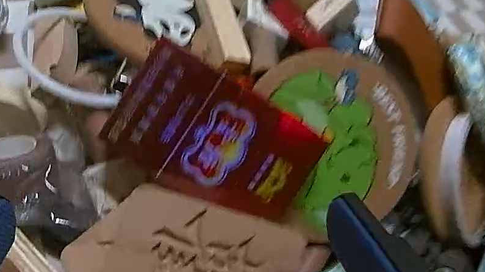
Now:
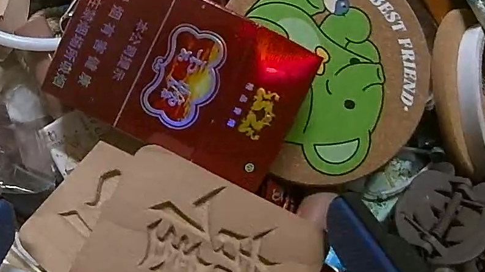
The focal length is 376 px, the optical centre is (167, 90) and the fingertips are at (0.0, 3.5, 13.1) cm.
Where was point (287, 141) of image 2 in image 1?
[292, 204]
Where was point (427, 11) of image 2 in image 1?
[422, 101]
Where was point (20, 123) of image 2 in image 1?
[64, 163]
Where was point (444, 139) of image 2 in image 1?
[424, 209]
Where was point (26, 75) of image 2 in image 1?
[68, 118]
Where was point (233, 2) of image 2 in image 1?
[260, 84]
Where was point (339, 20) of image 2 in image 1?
[345, 108]
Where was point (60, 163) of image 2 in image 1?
[99, 200]
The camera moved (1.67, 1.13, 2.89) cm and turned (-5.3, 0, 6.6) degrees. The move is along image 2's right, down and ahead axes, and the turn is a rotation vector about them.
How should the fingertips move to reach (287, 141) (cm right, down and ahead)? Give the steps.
Same point in image 1: (292, 204)
Lens distortion: too large to triangulate
Depth ≈ 14.2 cm
Right of the camera ≈ 4.8 cm
Down from the camera ≈ 2.0 cm
From the fingertips = (right, down, depth) − fingertips = (4.8, 2.0, 14.2) − (0.0, 3.5, 13.1) = (4.8, -1.5, 1.1) cm
Is that point where the fingertips would close? maybe
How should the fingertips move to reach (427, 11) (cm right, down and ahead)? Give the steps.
Same point in image 1: (422, 101)
Lens distortion: too large to triangulate
Depth ≈ 15.5 cm
Right of the camera ≈ 13.3 cm
Down from the camera ≈ -4.0 cm
From the fingertips = (right, down, depth) − fingertips = (13.3, -4.0, 15.5) − (0.0, 3.5, 13.1) = (13.3, -7.5, 2.4) cm
Is that point where the fingertips would close? no
